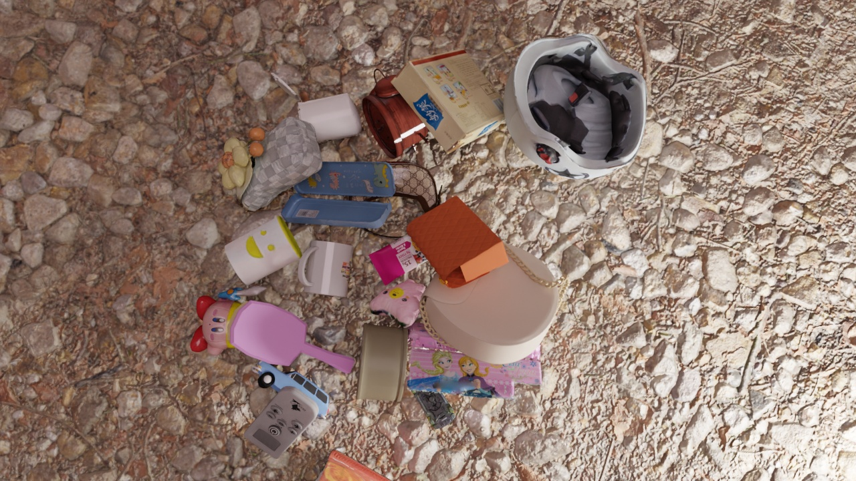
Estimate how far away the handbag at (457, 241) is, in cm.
101.2
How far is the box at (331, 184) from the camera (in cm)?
105.2
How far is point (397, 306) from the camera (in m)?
1.05
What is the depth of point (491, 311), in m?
0.98
